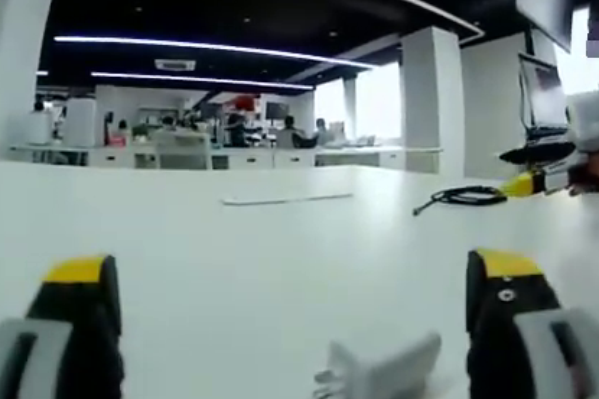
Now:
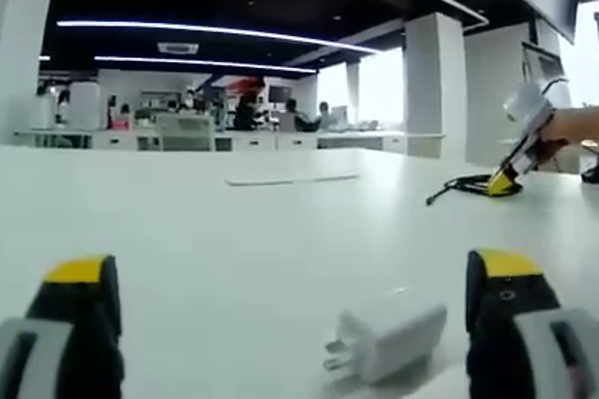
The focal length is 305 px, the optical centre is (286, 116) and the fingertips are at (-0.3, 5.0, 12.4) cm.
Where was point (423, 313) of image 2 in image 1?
[415, 344]
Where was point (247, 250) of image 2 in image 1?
[239, 272]
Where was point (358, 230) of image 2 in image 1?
[354, 250]
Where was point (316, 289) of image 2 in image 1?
[309, 314]
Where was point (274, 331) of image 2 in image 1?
[264, 356]
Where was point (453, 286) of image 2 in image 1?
[449, 310]
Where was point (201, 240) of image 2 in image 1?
[193, 261]
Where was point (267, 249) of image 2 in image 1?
[260, 271]
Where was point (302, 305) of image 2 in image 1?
[294, 330]
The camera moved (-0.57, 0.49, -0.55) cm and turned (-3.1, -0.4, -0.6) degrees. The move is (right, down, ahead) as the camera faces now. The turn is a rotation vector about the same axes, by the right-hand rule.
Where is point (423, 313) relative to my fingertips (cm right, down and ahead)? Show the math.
In image 1: (415, 344)
Lens distortion: too large to triangulate
Depth ≈ 10.8 cm
Right of the camera ≈ 6.3 cm
Down from the camera ≈ 9.0 cm
Offset = (right, down, depth) - fingertips = (6.3, 9.0, 10.8) - (-0.3, 5.0, 12.4) = (6.6, 4.0, -1.6) cm
If I closed now, would that point be between the fingertips? no
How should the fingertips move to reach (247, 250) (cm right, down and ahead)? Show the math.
In image 1: (239, 272)
Lens distortion: too large to triangulate
Depth ≈ 27.4 cm
Right of the camera ≈ -3.8 cm
Down from the camera ≈ 13.0 cm
Offset = (right, down, depth) - fingertips = (-3.8, 13.0, 27.4) - (-0.3, 5.0, 12.4) = (-3.5, 8.0, 15.0) cm
If I closed now, would that point be between the fingertips? no
